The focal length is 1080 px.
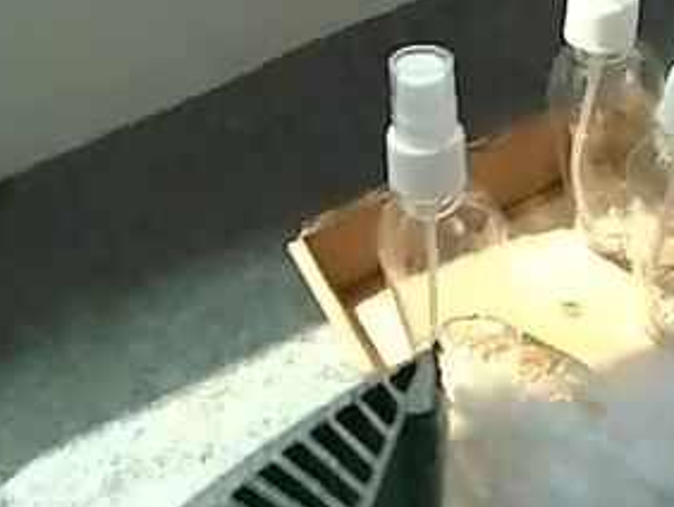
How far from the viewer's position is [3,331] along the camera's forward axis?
461 millimetres

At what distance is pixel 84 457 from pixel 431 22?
0.824ft

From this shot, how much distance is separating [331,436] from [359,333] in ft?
0.938

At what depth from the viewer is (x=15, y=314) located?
466mm

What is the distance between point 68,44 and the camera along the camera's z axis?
47.8 centimetres

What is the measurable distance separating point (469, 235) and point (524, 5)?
0.710 feet

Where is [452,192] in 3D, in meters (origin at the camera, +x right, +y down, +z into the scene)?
(0.034, -0.018, 0.313)

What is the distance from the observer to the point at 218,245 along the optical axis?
463mm

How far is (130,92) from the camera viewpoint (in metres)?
0.506

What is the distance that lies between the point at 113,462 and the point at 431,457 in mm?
307

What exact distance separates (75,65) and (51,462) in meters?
0.173

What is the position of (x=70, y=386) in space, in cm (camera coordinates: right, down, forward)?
(-10.2, 5.1, 43.7)

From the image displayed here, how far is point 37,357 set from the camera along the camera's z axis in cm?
45.0

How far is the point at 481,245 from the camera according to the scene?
334 mm

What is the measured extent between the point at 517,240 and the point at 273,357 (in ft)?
0.348

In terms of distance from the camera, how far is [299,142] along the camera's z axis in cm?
48.7

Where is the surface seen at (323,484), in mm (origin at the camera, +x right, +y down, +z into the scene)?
(-1, 24, 114)

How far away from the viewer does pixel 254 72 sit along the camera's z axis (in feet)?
1.705
